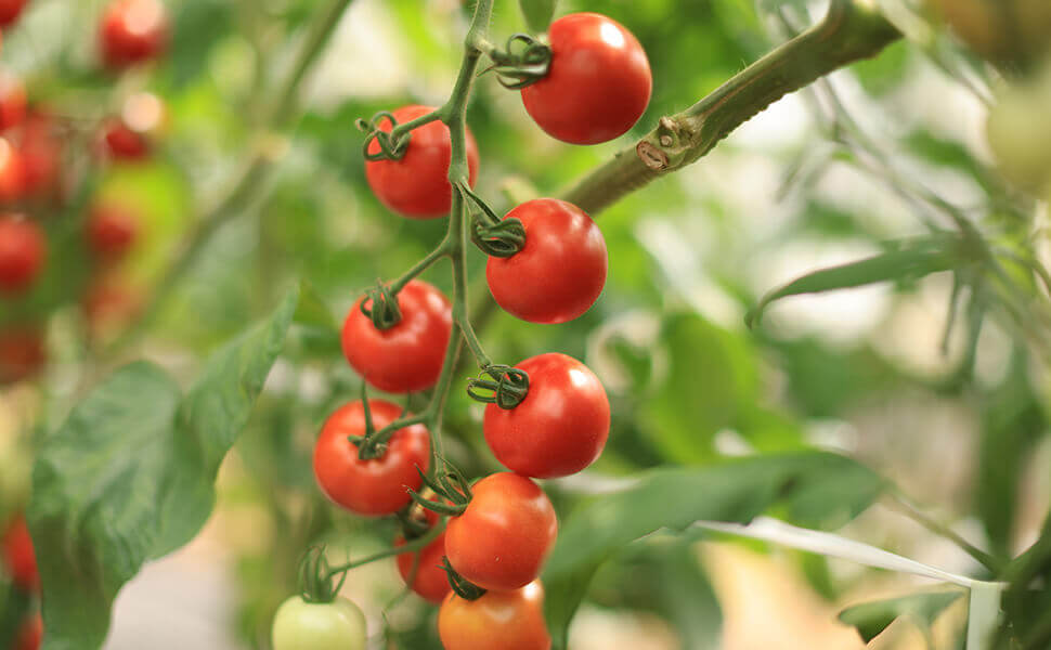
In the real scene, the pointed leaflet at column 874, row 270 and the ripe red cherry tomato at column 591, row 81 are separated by 81mm, point to point.
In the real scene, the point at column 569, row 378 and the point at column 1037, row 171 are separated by 107mm, point to point.
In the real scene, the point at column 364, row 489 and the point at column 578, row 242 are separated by 87mm, point to point.
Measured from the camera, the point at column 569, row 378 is 269mm away.
